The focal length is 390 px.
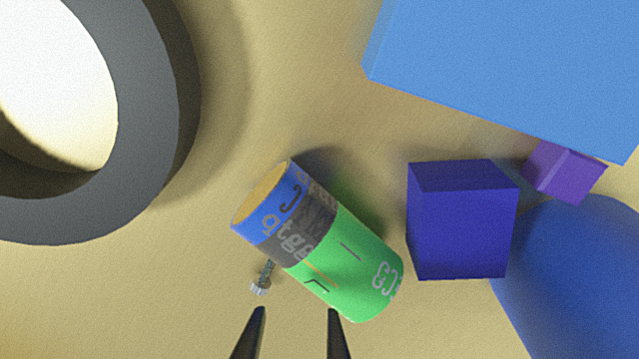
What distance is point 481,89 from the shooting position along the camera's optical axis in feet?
0.366

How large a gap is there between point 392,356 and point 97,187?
157 mm

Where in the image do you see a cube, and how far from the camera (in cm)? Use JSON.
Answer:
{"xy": [562, 172], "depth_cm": 13.6}

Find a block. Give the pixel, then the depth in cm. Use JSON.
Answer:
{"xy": [459, 219], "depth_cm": 13.4}

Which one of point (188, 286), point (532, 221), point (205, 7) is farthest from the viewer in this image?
point (188, 286)

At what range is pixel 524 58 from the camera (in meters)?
0.108

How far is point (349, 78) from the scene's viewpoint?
142 millimetres

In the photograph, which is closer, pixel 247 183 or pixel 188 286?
pixel 247 183

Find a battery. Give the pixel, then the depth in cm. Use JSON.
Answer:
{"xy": [319, 242], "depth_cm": 13.4}

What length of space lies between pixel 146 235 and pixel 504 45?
0.155 m

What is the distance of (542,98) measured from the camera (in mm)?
112

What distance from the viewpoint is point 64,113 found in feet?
0.490

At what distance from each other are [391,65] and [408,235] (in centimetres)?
7.7

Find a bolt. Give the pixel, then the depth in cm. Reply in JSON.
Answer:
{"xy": [262, 279], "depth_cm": 17.2}

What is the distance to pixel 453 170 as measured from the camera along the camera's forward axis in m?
0.145

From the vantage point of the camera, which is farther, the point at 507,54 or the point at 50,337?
the point at 50,337

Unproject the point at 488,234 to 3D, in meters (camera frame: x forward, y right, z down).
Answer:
(0.136, 0.059, 0.019)

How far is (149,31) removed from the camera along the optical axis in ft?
0.374

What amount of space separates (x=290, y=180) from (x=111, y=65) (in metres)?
0.065

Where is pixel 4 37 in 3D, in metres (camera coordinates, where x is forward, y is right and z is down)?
(0.138, -0.111, -0.050)

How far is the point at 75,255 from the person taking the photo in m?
0.177
